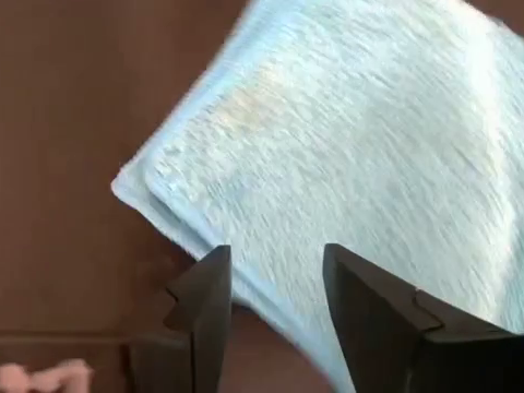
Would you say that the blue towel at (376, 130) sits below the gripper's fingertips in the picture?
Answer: no
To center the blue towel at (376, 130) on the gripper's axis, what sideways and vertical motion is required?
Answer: right 4.5 centimetres, then up 3.0 centimetres
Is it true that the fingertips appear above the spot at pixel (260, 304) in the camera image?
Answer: yes
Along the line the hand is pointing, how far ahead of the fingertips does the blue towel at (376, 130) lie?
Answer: 5.2 centimetres
